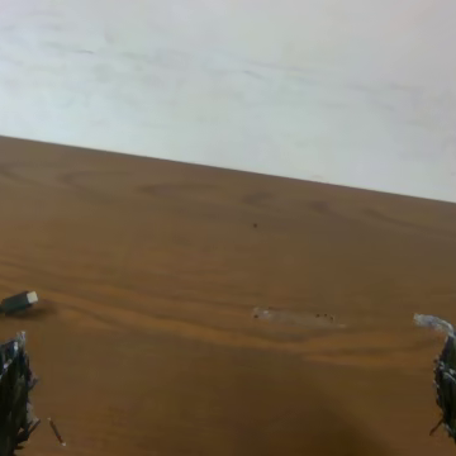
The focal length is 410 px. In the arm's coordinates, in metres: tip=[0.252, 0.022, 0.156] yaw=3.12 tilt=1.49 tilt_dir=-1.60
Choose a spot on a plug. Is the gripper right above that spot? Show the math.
Plug: pixel (22, 302)
Going straight down, the gripper lands: below the image
Error right in the image ≈ -0.143 m
Error up in the image ≈ 0.182 m
Image right, in the arm's axes = (cos(yaw), sin(yaw)) = (cos(3.12), sin(3.12)) = (-1.000, 0.022)
Image up, in the arm's axes = (-sin(yaw), cos(yaw)) = (-0.022, -1.000)
Move = error right × image right + error up × image up = -0.143 × (-1.000, 0.022) + 0.182 × (-0.022, -1.000) = (0.139, -0.185) m
Target = tip + move = (0.252, 0.022) + (0.139, -0.185) = (0.391, -0.163) m
Distance to move = √(0.139² + (-0.185)²) = 0.231 m
Lined up (within 0.02 m)? 0.231 ≥ 0.02, so no
